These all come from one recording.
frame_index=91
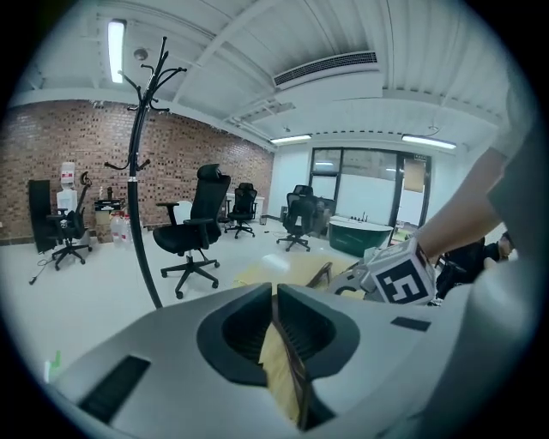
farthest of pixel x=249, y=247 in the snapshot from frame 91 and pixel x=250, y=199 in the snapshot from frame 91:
pixel x=250, y=199 in the snapshot from frame 91
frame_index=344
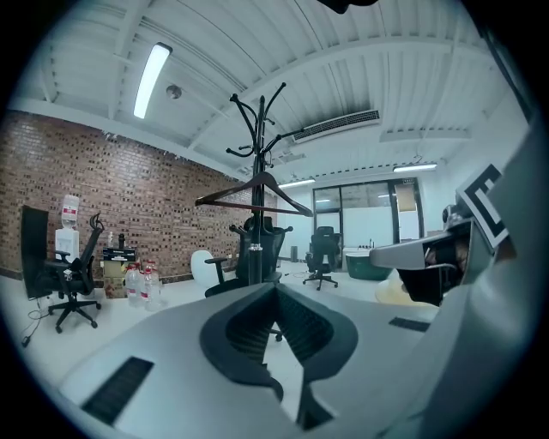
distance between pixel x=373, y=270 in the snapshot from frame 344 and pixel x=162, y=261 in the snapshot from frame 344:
21.8 feet
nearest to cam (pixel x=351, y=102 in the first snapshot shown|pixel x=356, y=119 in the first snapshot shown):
pixel x=351, y=102 in the first snapshot shown
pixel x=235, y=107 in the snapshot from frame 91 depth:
12.4 feet
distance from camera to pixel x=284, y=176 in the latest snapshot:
21.9 feet
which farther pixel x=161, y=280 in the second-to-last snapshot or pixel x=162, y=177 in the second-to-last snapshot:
pixel x=162, y=177 in the second-to-last snapshot
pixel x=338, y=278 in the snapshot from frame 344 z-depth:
14.1 feet
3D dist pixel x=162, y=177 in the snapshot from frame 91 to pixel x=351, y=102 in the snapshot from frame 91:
20.6 feet
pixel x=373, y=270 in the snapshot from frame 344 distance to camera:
12.0 feet
